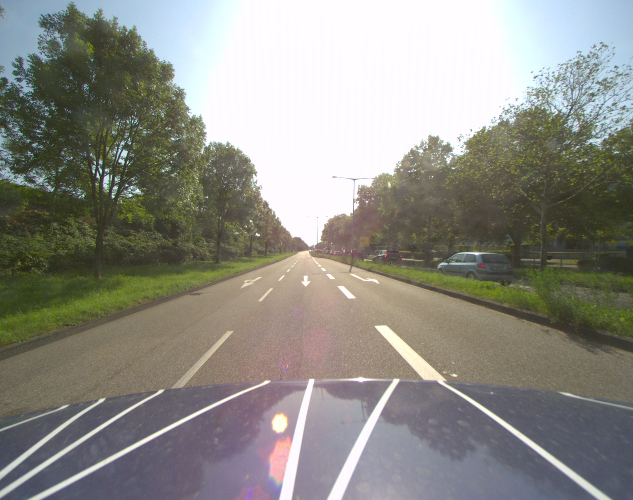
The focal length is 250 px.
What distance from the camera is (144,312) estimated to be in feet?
23.0

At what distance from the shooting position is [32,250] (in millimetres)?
10567

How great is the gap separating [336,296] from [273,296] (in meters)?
2.33

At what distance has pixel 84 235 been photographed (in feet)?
57.2

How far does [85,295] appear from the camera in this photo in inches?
319

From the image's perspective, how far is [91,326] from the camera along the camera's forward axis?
538 centimetres

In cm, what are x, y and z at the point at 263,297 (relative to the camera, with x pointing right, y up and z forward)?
(-196, -175, 916)

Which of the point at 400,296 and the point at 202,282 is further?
the point at 202,282

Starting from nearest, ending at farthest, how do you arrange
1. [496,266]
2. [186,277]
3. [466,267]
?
1. [496,266]
2. [466,267]
3. [186,277]

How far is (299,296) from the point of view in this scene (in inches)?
371

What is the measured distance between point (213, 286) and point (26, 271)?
24.7ft

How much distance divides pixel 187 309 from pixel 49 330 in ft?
10.1

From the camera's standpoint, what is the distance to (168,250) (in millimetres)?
20864

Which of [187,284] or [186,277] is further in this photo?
[186,277]

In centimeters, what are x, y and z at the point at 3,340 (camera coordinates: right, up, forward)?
(-536, -154, 416)

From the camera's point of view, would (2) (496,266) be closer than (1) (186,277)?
Yes

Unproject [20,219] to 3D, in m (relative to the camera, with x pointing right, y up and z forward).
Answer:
(-16.21, 1.67, 13.44)

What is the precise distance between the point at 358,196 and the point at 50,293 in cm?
4375

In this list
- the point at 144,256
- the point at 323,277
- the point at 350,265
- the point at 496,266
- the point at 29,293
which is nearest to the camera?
the point at 29,293

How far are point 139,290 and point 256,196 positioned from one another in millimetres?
16192

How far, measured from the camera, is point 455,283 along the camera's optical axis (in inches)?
352

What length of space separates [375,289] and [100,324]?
8.92 meters

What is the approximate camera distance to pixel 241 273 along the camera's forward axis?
59.4ft
